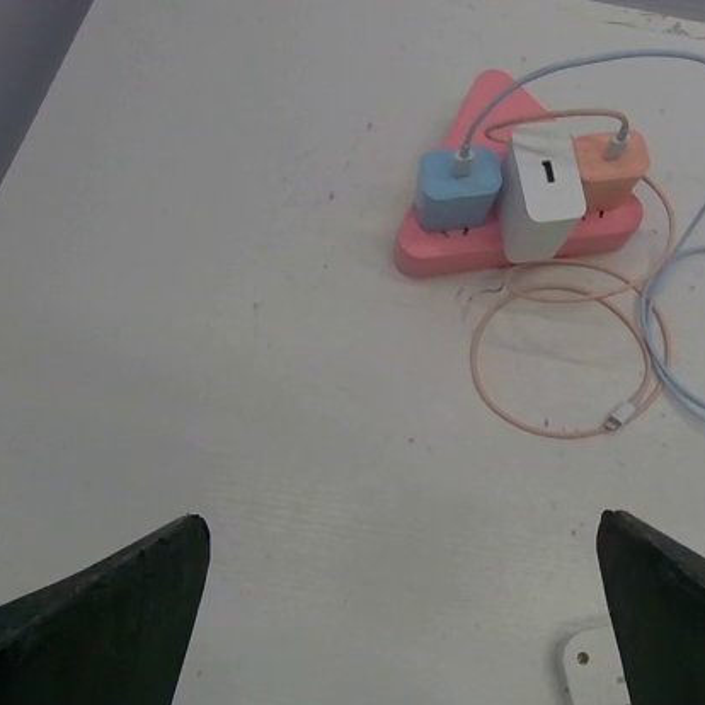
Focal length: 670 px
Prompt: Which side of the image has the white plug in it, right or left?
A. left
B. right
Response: B

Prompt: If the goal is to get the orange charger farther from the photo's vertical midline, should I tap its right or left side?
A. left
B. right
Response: A

